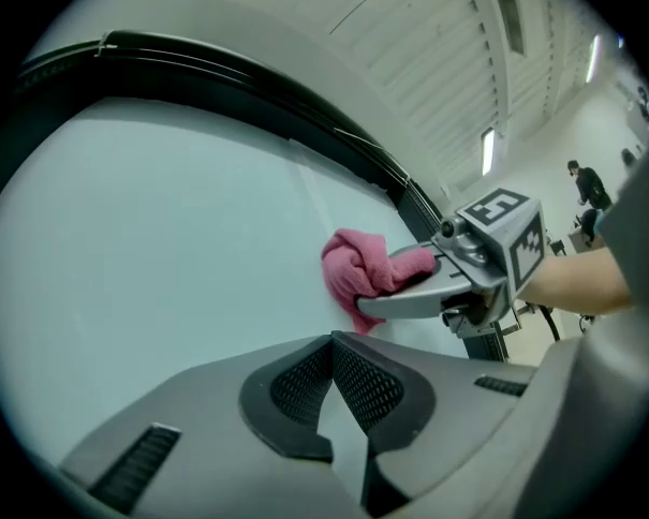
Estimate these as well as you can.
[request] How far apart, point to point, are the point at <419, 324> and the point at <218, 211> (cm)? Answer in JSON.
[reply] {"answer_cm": 32.6}
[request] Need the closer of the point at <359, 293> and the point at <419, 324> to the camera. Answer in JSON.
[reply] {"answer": "point at <359, 293>"}
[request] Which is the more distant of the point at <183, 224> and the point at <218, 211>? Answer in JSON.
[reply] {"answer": "point at <218, 211>"}
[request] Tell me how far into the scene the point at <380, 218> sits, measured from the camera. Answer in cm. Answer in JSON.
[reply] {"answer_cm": 37.6}
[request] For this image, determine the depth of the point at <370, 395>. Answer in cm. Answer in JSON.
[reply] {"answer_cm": 7.0}
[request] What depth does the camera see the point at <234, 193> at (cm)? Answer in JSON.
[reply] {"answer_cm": 15.1}
